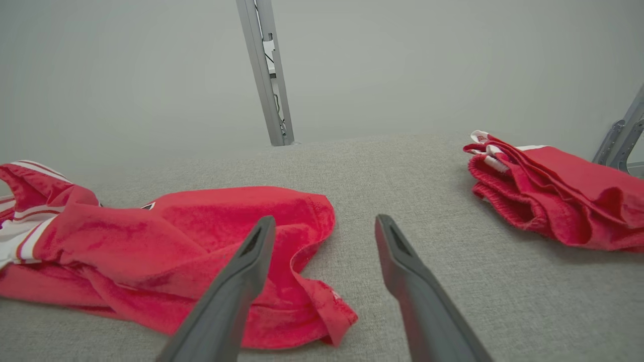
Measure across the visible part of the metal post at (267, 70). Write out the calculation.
True size ~ 6.9 cm
Edge pixels: (253, 74), (282, 68)
Size in pixels = sqrt((282 - 253)**2 + (74 - 68)**2) = 30 px
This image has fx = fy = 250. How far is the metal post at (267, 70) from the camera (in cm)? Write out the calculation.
Depth = focal length * true size / size in pixels = 250 * 6.9 / 30 = 57.5 cm
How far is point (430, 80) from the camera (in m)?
0.614
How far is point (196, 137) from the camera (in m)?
0.678
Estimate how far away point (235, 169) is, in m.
0.335
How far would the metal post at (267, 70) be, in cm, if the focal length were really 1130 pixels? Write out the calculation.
Depth = focal length * true size / size in pixels = 1130 * 6.9 / 30 = 259.9 cm
